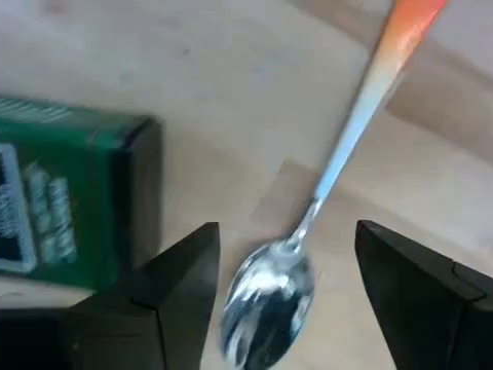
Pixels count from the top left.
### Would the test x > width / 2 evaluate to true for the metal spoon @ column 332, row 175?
yes

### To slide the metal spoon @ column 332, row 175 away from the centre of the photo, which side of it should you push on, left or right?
left

